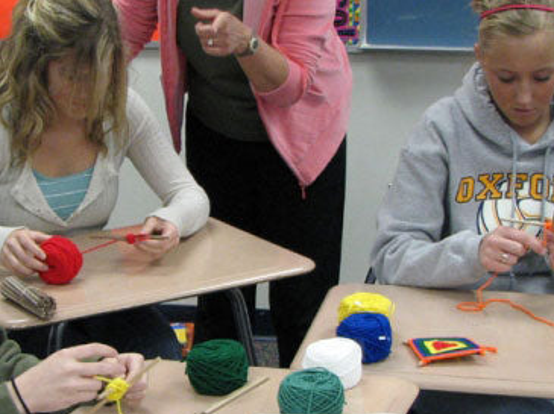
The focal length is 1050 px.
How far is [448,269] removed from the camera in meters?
1.86

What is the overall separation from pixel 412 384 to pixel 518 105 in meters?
0.67

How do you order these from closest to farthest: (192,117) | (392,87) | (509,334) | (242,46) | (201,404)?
1. (201,404)
2. (509,334)
3. (242,46)
4. (192,117)
5. (392,87)

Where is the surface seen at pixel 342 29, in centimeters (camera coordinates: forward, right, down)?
(316, 19, -53)

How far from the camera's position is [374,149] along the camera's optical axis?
129 inches

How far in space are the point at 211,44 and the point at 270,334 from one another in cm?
160

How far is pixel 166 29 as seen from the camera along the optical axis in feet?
7.96

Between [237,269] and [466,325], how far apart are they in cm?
46

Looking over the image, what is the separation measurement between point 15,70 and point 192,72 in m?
0.61

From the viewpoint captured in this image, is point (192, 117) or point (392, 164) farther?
point (392, 164)

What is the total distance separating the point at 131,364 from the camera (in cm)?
140

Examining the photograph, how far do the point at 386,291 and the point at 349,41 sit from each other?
1424 millimetres

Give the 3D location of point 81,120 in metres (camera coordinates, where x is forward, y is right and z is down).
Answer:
(2.09, -0.39, -0.17)

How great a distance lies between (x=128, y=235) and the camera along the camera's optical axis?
6.71 ft

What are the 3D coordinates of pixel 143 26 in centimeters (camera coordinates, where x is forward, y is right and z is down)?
(256, -33, -44)

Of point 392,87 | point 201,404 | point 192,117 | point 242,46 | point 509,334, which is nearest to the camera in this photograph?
point 201,404

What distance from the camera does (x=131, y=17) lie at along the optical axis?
2.54 metres

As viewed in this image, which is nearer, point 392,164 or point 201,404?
point 201,404

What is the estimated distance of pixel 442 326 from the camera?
1.73m

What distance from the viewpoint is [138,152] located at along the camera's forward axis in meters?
2.23

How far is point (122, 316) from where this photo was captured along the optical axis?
2117 mm

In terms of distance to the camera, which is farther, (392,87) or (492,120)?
(392,87)

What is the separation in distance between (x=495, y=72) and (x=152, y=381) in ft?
2.86
